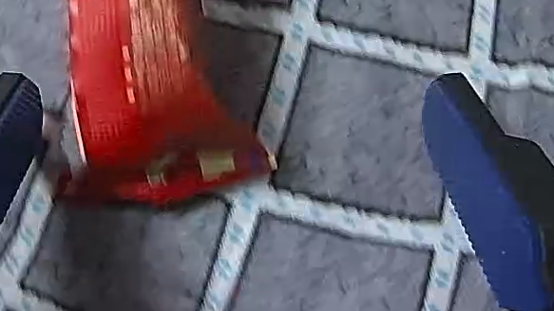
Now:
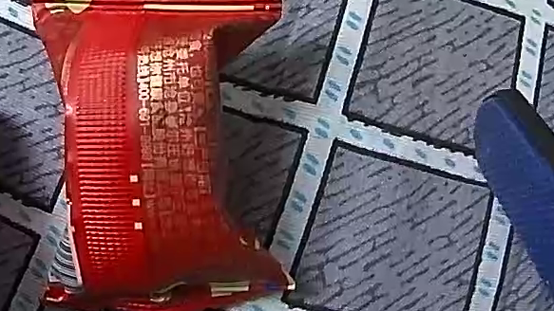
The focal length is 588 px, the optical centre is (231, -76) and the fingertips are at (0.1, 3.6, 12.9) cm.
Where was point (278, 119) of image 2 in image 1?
[258, 27]
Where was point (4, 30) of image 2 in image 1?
out of view
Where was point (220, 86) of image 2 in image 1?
out of view
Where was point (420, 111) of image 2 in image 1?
[386, 14]
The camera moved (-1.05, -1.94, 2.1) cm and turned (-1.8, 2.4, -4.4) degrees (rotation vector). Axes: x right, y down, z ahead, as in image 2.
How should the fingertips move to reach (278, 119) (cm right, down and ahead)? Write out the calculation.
In image 1: (258, 27)
Lens distortion: small
Without the rotation = (258, 27) rotated by (1.8, -2.4, 4.4) degrees = (226, 9)
Shift in y = 9 − 119 = -110 px
Pixels from centre = 9 − (-76) = 85 px
Depth = (focal length × move down − pixels from centre × move ahead) ÷ shift = (588 × (-1.94) − 85 × 2.1) ÷ (-110) = (-1140.72 − 178.5) ÷ (-110) = -1319.22 ÷ (-110) = 12.0 cm
Right of the camera ≈ 1.0 cm
Down from the camera ≈ 4.2 cm
Offset = (right, down, depth) − fingertips = (1.0, 4.2, 12.0) − (0.1, 3.6, 12.9) = (0.9, 0.6, -0.9) cm
Between the fingers? yes
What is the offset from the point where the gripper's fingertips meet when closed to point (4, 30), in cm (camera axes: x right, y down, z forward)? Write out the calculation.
In image 1: out of view, so can't triangulate
Depth ≈ 12.0 cm
Right of the camera ≈ -4.9 cm
Down from the camera ≈ 2.3 cm
Offset = (right, down, depth) − fingertips = (-4.9, 2.3, 12.0) − (0.1, 3.6, 12.9) = (-5.0, -1.3, -0.9) cm
Between the fingers? no
